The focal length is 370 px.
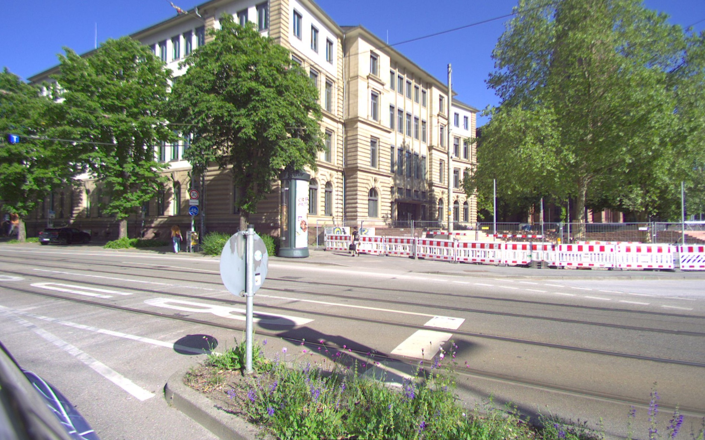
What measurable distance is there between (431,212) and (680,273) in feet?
102

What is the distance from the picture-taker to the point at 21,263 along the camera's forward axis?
15949mm

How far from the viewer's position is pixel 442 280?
37.1 ft

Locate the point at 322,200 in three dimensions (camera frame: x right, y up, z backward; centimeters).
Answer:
(-210, 155, -3154)

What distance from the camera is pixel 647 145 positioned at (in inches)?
987

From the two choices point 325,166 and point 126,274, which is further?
point 325,166

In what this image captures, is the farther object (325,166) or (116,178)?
(325,166)

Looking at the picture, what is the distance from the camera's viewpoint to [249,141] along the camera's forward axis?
62.5 feet

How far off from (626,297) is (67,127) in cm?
3084

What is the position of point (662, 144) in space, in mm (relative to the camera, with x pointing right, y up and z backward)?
(21764, 5000, -25244)

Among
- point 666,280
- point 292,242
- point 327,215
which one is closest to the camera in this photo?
point 666,280

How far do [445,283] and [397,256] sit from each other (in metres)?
11.7

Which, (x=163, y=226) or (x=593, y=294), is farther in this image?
(x=163, y=226)

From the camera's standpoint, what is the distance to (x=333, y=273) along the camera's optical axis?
42.8ft

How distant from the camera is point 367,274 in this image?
41.9ft

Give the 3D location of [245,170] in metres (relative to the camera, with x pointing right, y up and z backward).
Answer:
(-5.63, 2.61, -20.31)

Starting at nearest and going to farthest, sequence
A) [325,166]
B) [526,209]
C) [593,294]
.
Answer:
[593,294]
[325,166]
[526,209]

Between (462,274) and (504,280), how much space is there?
4.91ft

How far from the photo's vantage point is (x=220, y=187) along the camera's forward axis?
29050 mm

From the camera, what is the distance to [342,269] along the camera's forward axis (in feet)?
48.9

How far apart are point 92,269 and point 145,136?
1356cm

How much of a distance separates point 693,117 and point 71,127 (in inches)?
1729

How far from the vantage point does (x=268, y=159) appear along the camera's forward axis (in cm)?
1955
